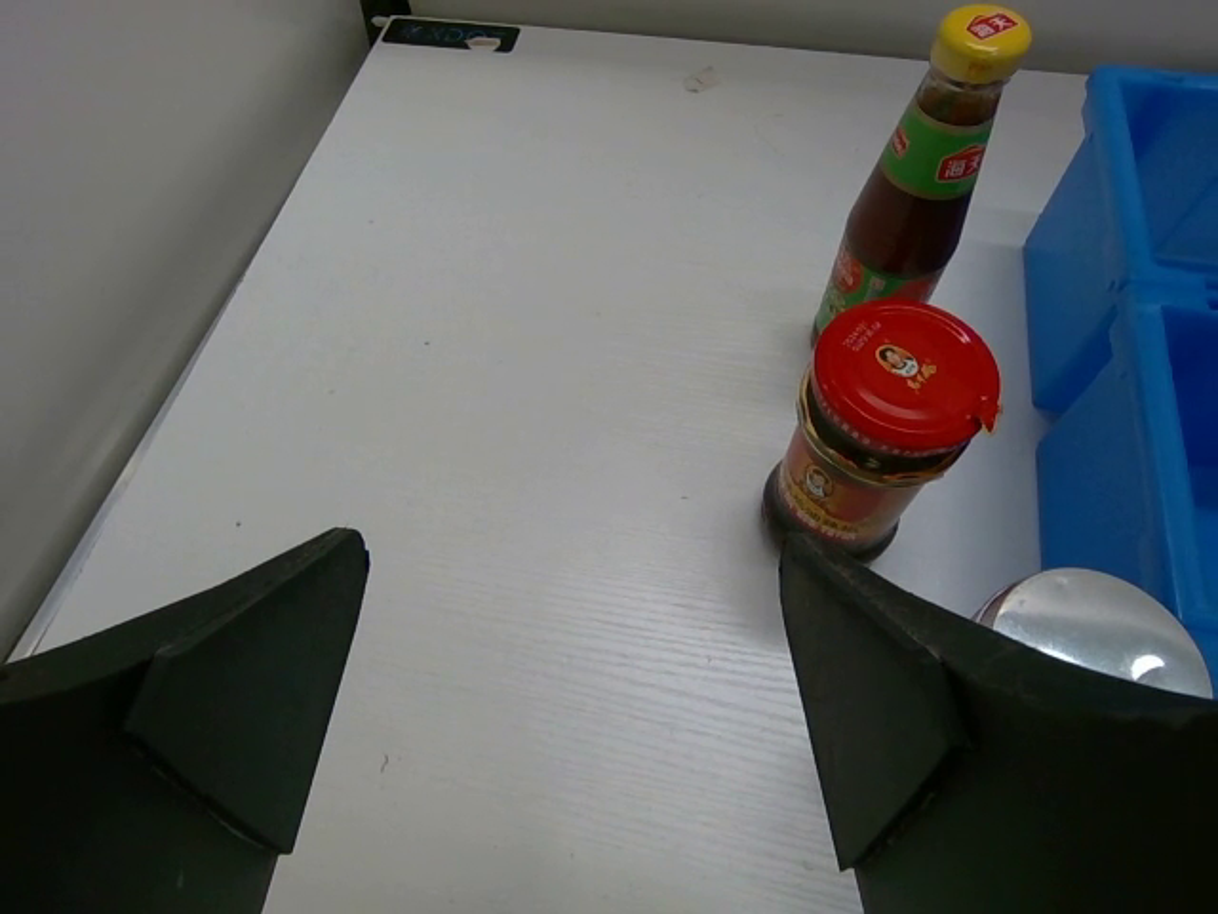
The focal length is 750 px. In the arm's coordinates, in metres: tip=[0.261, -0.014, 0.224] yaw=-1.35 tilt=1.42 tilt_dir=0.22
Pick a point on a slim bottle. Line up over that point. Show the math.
Slim bottle: pixel (910, 208)
Spot straight below the gripper: (585, 746)
Gap right in the image ~ 0.142 m
Gap up in the image ~ 0.205 m
Image right, in the arm's axes = (cos(yaw), sin(yaw)) = (cos(-1.35), sin(-1.35)) = (0.219, -0.976)
Image up, in the arm's axes = (-sin(yaw), cos(yaw)) = (0.976, 0.219)
Move = gap right * image right + gap up * image up = 0.142 * (0.219, -0.976) + 0.205 * (0.976, 0.219) = (0.231, -0.094) m
Target = tip + move = (0.261, -0.014) + (0.231, -0.094) = (0.492, -0.108) m
Distance to move = sqrt(0.231**2 + (-0.094)**2) = 0.249 m
Already lined up (within 0.02 m)? 0.249 >= 0.02, so no
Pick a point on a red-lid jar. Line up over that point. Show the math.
Red-lid jar: pixel (899, 391)
Spot straight below the gripper: (585, 746)
Gap right in the image ~ 0.110 m
Gap up in the image ~ 0.094 m
Image right, in the arm's axes = (cos(yaw), sin(yaw)) = (cos(-1.35), sin(-1.35)) = (0.219, -0.976)
Image up, in the arm's axes = (-sin(yaw), cos(yaw)) = (0.976, 0.219)
Move = gap right * image right + gap up * image up = 0.110 * (0.219, -0.976) + 0.094 * (0.976, 0.219) = (0.116, -0.087) m
Target = tip + move = (0.261, -0.014) + (0.116, -0.087) = (0.377, -0.101) m
Distance to move = sqrt(0.116**2 + (-0.087)**2) = 0.145 m
Already lined up (within 0.02 m)? 0.145 >= 0.02, so no
